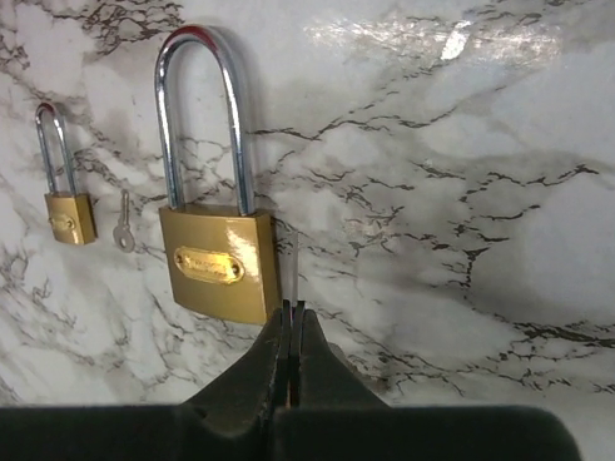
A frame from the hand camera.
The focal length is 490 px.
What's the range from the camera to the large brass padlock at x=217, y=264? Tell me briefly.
Somewhere near 0.20 meters.
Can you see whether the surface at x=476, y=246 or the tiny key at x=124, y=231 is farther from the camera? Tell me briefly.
It would be the tiny key at x=124, y=231.
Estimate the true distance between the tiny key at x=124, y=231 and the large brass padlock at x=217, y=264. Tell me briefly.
approx 0.08 meters
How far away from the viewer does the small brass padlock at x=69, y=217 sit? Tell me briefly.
0.26 meters, roughly.
